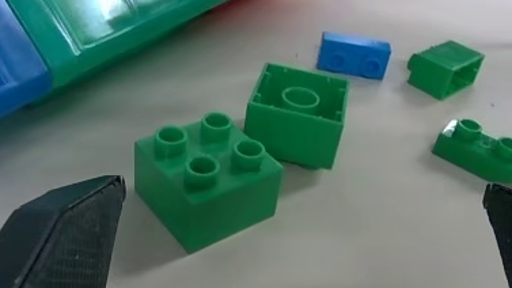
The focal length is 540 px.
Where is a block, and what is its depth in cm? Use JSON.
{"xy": [209, 181], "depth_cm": 14.6}
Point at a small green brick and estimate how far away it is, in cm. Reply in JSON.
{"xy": [442, 69], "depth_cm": 24.1}
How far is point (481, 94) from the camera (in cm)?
25.5
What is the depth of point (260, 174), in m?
0.15
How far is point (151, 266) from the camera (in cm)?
14.7
